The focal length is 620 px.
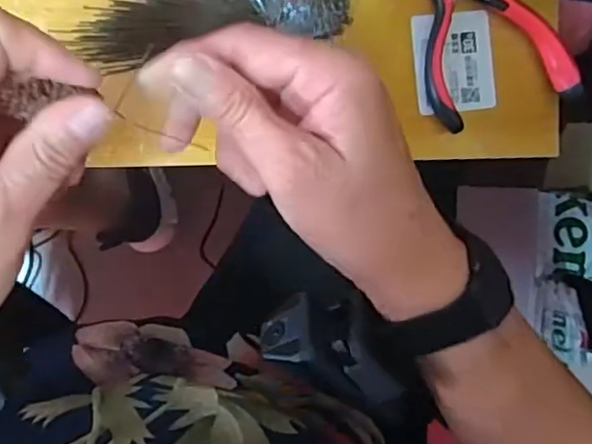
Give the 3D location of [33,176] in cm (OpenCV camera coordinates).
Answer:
(-8.8, -1.5, 20.0)

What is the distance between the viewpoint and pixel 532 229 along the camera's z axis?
693 millimetres

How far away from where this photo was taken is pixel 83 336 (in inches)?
14.51

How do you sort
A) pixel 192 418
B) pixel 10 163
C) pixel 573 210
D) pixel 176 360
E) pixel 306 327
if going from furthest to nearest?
pixel 573 210
pixel 176 360
pixel 192 418
pixel 306 327
pixel 10 163

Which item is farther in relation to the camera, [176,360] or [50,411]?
[176,360]

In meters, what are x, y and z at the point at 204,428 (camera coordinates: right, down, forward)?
(-0.044, 0.097, 0.296)

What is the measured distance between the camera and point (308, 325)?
0.834 feet

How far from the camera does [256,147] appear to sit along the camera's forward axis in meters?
0.22

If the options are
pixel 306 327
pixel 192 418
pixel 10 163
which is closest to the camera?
pixel 10 163

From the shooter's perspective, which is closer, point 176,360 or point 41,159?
point 41,159

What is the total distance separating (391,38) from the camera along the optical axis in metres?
0.38

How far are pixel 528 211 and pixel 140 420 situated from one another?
0.52 meters

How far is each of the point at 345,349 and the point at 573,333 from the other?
0.47 meters

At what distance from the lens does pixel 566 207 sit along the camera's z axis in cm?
67.6

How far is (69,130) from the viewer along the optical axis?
20.2 cm

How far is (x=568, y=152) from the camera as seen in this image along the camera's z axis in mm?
679

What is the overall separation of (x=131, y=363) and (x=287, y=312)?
0.422 ft

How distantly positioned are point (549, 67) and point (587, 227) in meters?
0.33

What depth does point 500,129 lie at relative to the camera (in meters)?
0.40

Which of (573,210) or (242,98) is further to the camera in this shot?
(573,210)

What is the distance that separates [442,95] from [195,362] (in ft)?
0.69

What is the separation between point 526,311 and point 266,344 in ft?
1.74

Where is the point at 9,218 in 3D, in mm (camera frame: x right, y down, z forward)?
(-94, -1, 196)
